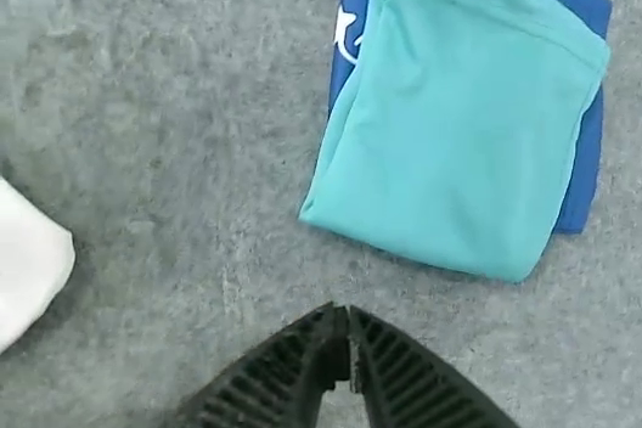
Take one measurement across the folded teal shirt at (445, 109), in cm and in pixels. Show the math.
Physical size ≈ 14.0 cm
Opposite edges: (349, 78), (574, 151)
Size in pixels = √((574 − 349)² + (151 − 78)²) = 237 px
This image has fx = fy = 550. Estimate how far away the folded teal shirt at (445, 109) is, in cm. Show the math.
Distance = focal length × physical size ÷ size in pixels = 550 × 14.0 ÷ 237 = 32.5 cm
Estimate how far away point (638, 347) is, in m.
0.397
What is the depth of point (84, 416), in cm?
26.6
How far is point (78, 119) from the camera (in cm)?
27.0
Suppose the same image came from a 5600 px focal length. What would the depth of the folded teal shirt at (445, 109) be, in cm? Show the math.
Distance = focal length × physical size ÷ size in pixels = 5600 × 14.0 ÷ 237 = 330.8 cm
